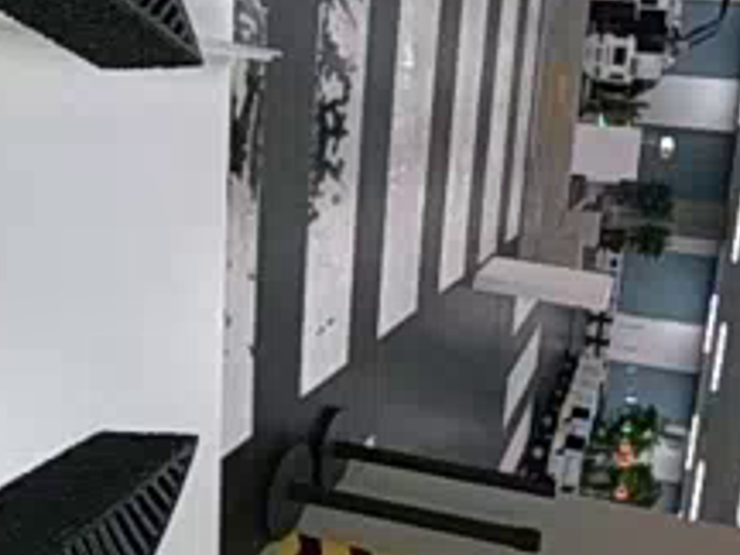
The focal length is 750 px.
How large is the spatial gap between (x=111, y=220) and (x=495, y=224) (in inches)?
195.18

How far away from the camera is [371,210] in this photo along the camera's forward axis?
3024mm

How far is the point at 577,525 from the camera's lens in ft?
9.107

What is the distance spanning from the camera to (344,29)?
252.9cm

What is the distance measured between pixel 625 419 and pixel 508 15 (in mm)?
7317

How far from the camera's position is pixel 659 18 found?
8.672m

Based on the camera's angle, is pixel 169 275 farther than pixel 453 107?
No

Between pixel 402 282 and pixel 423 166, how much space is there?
0.573 m

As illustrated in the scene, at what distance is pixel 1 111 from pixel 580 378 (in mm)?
12066

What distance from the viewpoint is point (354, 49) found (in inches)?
103.63

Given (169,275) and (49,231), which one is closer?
(49,231)

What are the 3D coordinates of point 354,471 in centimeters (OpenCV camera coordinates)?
(-5.4, 81.3, 318.9)

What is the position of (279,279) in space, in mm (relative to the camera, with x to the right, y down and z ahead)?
(-273, 3, 2368)

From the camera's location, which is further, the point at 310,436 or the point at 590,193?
the point at 590,193

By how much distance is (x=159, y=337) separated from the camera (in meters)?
0.573

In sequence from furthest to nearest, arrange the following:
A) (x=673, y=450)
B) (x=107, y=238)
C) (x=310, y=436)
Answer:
1. (x=673, y=450)
2. (x=310, y=436)
3. (x=107, y=238)

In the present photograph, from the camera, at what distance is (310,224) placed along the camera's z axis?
2514mm

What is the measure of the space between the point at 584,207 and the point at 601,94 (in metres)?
1.511

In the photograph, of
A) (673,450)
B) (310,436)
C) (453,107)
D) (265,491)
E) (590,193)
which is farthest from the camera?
(673,450)

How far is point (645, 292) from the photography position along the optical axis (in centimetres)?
1292.8

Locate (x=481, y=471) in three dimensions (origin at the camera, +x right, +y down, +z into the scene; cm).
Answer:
(41.9, 71.7, 275.2)

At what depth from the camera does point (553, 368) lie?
10.531m

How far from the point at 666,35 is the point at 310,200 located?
7.939 metres
